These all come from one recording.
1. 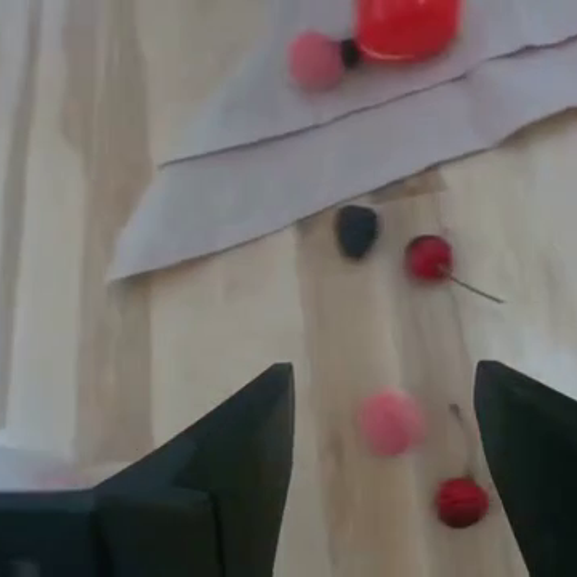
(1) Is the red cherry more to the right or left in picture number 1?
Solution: right
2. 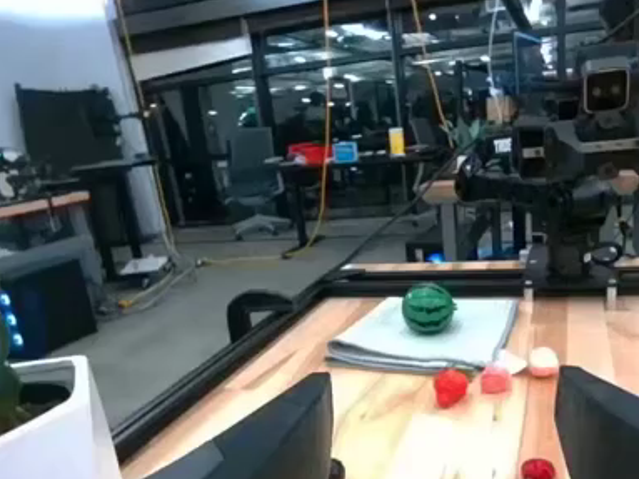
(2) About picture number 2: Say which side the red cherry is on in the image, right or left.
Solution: right
